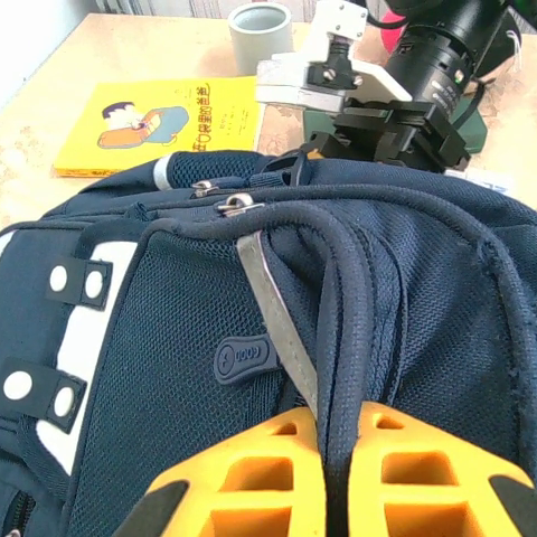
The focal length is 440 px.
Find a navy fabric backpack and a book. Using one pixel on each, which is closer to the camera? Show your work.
Navy fabric backpack: pixel (442, 304), depth ~ 10.1 cm
Book: pixel (131, 123), depth ~ 49.6 cm
Comparison: 10.1 < 49.6
Closer: navy fabric backpack
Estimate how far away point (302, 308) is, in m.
0.106
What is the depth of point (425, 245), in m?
0.108
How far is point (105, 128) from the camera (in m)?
0.493
